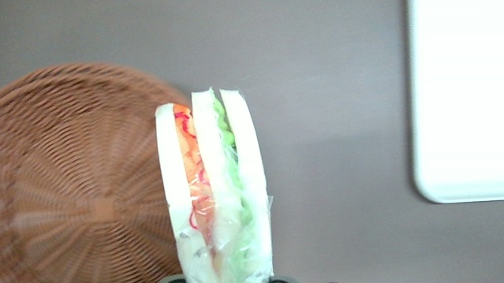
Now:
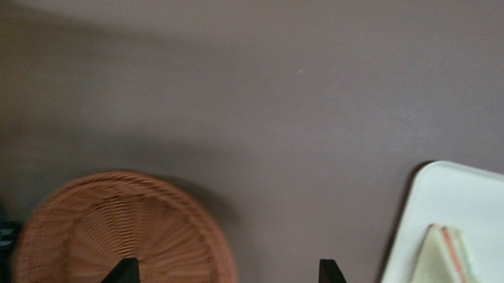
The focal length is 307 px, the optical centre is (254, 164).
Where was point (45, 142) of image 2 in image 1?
out of view
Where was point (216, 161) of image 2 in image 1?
[166, 46]
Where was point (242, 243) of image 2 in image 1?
hidden
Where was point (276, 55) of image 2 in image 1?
out of view
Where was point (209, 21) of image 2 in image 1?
out of view
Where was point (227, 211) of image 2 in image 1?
hidden
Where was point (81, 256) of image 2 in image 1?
[29, 218]
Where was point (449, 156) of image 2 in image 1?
out of view
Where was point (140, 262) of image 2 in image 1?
[105, 201]
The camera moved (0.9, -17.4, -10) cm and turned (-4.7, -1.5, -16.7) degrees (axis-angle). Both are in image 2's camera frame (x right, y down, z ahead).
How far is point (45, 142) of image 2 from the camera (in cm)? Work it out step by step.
Same point in image 1: out of view, so can't triangulate
Depth by eye: about 43.3 cm
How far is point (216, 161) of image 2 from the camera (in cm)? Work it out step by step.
Same point in image 1: (166, 46)
Lens distortion: small
Without the rotation = (166, 46) rotated by (4.7, 1.5, 16.7) degrees = (214, -3)
Parallax in y = -3 - 161 = -164 px
Pixels from centre = -3 - 164 = -167 px
Depth = (focal length * move down - pixels from centre * move ahead) / parallax = (307 * (-17.4) - (-167) * (-10)) / (-164) = (-5341.8 - 1670) / (-164) = -7011.8 / (-164) = 42.8 cm
